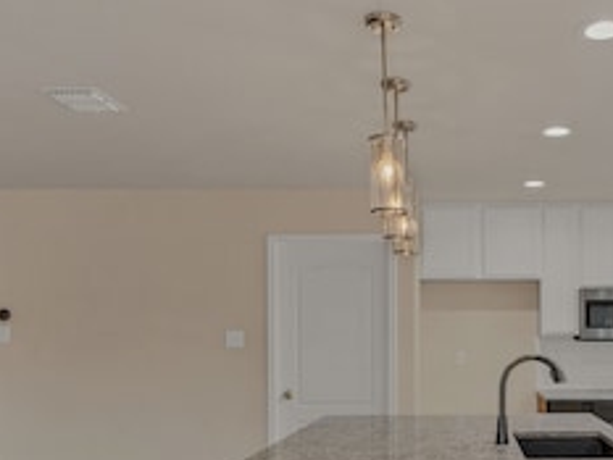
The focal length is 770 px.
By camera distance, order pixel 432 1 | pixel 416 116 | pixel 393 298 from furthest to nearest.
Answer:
pixel 393 298 → pixel 416 116 → pixel 432 1

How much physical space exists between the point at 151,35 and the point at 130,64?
33cm

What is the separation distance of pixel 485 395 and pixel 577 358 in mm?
798

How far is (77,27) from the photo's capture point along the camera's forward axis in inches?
112

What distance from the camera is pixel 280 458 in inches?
107

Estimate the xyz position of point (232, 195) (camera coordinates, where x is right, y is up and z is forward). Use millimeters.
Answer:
(-473, 216, 5675)

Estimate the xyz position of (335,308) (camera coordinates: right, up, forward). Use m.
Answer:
(0.23, -0.57, 5.50)

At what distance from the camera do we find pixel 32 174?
5368mm

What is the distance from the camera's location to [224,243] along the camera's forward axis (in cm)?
565

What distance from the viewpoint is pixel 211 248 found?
5676 millimetres

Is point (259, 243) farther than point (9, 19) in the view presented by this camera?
Yes

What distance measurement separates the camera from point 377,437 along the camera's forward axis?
10.3 feet

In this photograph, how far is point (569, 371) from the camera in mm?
5821

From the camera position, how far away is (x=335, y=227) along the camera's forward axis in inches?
217

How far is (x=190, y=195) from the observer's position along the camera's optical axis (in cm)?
574

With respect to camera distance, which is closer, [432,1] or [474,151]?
[432,1]

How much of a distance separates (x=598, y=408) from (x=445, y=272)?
1.52m

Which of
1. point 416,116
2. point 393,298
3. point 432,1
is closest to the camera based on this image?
point 432,1

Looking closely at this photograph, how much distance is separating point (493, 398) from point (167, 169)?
9.98 feet

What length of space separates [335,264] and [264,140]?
1530 mm

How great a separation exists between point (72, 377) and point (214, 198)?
5.27 ft

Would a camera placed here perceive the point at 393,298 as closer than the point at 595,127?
No

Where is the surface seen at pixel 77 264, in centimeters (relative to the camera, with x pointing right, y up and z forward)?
(-155, -28, 583)
